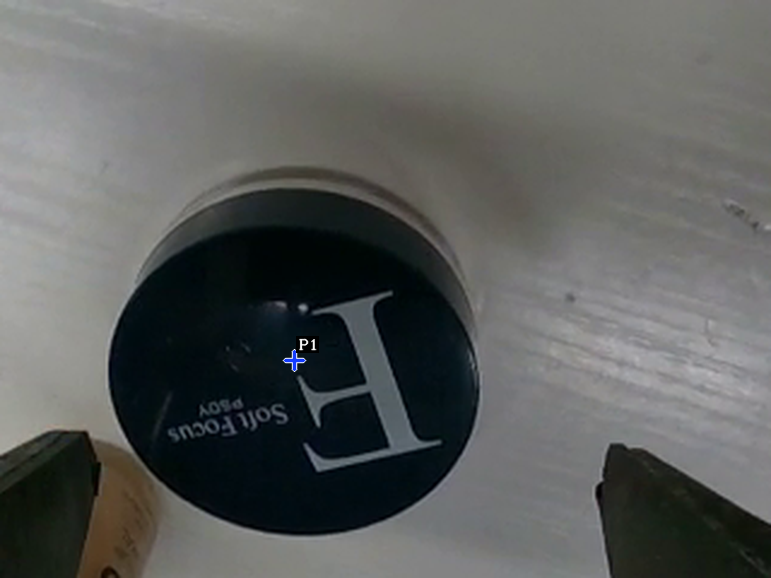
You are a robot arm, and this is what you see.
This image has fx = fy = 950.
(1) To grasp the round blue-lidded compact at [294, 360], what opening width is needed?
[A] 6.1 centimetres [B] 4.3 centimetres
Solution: A
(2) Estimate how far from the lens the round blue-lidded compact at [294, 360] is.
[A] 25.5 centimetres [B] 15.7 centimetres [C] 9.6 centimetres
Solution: B
